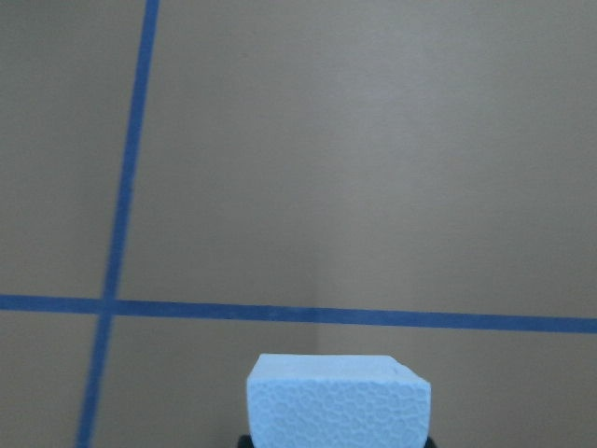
Using depth, how far is the spot at (x=270, y=244) from the spot at (x=312, y=342) in cm?
Answer:
7.0 cm
Give the depth of the spot at (x=536, y=128) relative to the camera. Measure in cm.
Answer:
31.6 cm
What's the depth to the spot at (x=537, y=117) in cm?
Answer:
31.8 cm
